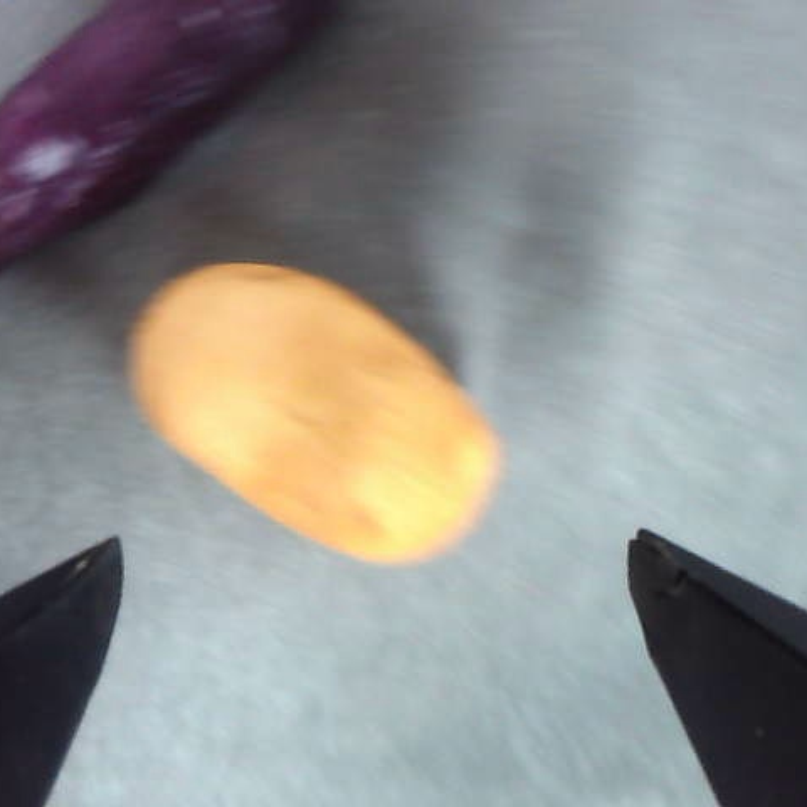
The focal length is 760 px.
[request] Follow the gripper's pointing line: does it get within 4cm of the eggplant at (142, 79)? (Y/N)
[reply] N.
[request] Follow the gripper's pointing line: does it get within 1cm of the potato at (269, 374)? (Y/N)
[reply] N.
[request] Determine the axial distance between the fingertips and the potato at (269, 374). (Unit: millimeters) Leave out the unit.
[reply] 42
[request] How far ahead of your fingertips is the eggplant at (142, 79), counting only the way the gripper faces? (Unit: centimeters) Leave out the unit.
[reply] 7.3
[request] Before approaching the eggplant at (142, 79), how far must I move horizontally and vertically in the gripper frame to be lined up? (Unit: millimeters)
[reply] 53 to the left; 80 up
